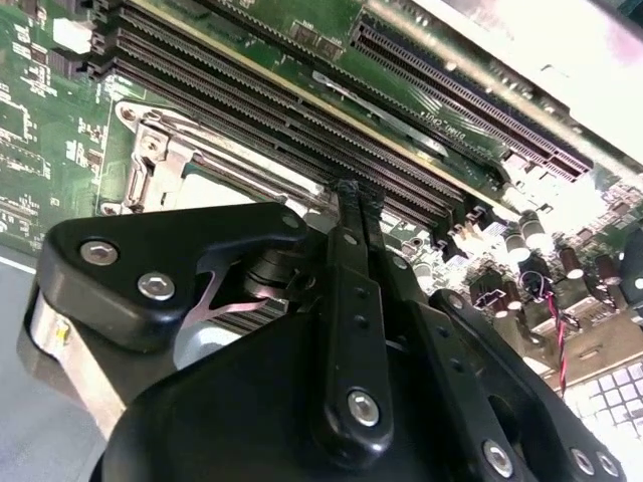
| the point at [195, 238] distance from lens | 88 millimetres |
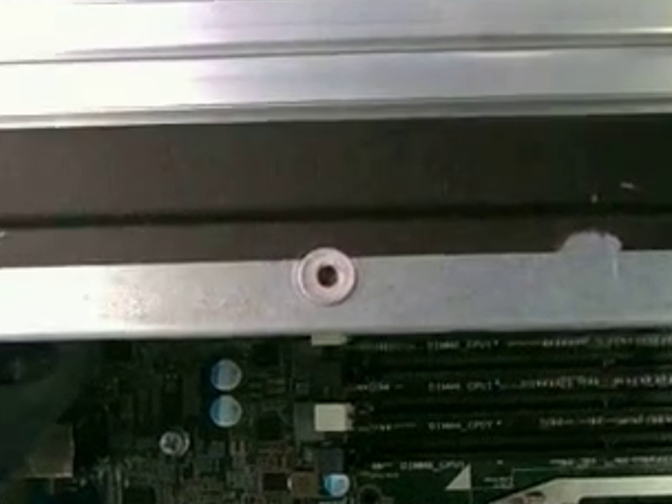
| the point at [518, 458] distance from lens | 220 millimetres |
